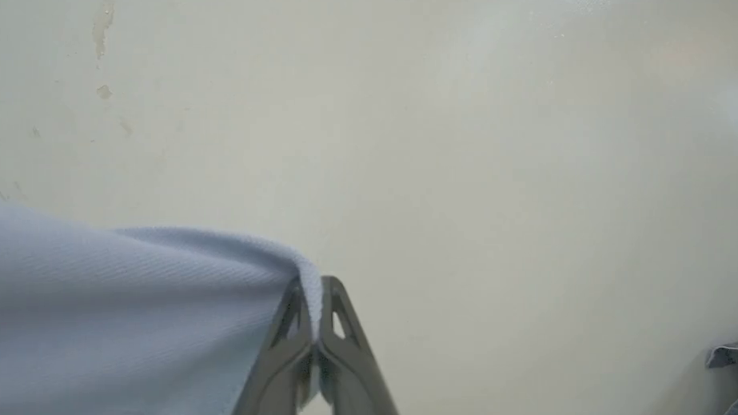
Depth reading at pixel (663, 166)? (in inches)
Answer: About 23.3 inches from the camera.
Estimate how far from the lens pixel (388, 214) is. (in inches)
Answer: I'd estimate 20.9 inches.
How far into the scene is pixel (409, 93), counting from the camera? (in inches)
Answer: Depth: 20.6 inches.
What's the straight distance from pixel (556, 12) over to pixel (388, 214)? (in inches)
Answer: The distance is about 13.1 inches.
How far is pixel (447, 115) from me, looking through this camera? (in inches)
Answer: Pixel (447, 115) sits about 21.0 inches away.
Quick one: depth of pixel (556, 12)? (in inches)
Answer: 21.4 inches.
